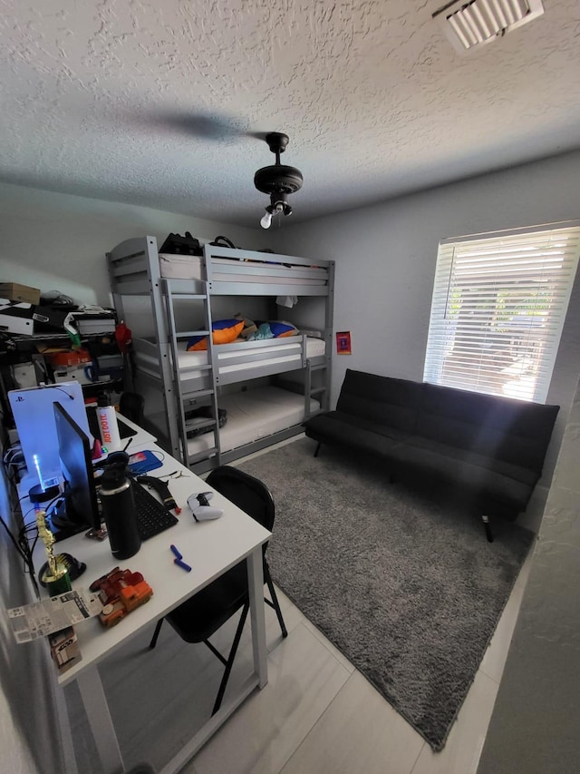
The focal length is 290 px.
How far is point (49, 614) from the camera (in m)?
0.720
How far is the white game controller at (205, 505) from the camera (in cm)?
114.8
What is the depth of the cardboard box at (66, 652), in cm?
69.8
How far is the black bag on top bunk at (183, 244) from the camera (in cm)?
230.1
